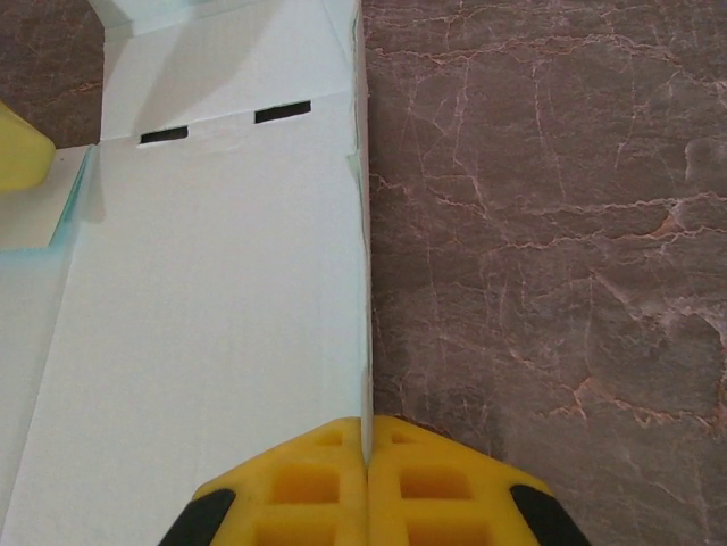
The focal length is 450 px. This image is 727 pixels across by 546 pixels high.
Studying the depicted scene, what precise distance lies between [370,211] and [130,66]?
4.42 inches

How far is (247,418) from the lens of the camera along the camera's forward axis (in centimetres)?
11.5

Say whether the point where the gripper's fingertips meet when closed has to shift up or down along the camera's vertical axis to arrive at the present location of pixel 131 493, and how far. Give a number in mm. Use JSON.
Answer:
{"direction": "down", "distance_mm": 23}

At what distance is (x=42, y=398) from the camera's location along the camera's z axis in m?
0.128

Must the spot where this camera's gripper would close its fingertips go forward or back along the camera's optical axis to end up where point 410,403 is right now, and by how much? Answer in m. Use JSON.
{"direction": "forward", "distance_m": 0.021}

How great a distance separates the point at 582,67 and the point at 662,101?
26 mm

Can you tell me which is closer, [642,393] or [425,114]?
[642,393]

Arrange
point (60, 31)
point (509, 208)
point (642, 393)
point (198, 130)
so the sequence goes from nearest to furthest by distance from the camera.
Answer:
point (642, 393) < point (509, 208) < point (198, 130) < point (60, 31)

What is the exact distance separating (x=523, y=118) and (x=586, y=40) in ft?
0.124

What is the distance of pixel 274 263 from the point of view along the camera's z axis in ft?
0.420

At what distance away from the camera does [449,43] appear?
0.505ft

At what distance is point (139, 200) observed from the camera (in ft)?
0.475

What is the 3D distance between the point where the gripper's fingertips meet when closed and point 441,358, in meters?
0.032

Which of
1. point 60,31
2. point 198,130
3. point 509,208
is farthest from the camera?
point 60,31

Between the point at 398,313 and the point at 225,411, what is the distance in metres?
0.053

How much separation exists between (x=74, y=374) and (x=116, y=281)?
29mm

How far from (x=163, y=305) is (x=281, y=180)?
5.1 centimetres

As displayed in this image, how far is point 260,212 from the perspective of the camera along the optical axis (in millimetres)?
134

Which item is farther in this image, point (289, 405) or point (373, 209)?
point (373, 209)

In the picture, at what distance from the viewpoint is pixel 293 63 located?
0.149 meters

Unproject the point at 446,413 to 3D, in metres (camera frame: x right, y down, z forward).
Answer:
(0.020, 0.036, 0.112)

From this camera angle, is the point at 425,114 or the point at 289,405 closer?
the point at 289,405

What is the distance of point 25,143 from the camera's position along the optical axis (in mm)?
152

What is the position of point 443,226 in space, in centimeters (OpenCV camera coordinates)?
(2.2, -1.2, 13.0)

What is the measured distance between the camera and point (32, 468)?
0.400 ft

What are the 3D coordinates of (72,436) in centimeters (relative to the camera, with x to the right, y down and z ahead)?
(-8.2, 4.6, 12.2)

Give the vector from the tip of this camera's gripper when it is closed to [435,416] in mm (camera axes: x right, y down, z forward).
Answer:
(17, 2, 19)
